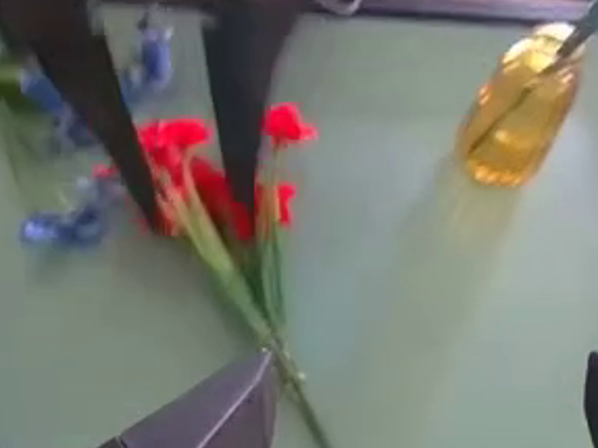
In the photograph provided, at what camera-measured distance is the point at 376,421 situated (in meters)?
0.384

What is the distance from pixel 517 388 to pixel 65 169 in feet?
1.036

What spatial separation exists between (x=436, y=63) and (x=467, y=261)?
17.7 cm

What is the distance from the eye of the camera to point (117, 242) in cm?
43.0

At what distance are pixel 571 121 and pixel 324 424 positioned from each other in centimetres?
31.5

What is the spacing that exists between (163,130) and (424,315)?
7.68 inches

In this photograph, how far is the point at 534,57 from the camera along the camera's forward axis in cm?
42.3

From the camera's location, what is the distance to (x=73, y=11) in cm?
21.7

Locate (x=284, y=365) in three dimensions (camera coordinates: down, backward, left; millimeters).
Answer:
(83, -397, 8)

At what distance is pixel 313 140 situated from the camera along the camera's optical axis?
48.6 centimetres

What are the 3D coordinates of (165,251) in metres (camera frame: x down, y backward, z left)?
(0.017, -0.430, 0.080)

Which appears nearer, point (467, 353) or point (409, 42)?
point (467, 353)

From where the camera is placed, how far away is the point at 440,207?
0.467m

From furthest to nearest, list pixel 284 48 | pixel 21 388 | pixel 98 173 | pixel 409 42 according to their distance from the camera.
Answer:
pixel 409 42
pixel 98 173
pixel 21 388
pixel 284 48

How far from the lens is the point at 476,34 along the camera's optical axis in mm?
558

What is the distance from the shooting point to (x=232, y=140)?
0.845 ft

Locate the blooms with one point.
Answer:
[211, 184]

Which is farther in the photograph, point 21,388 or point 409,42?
point 409,42
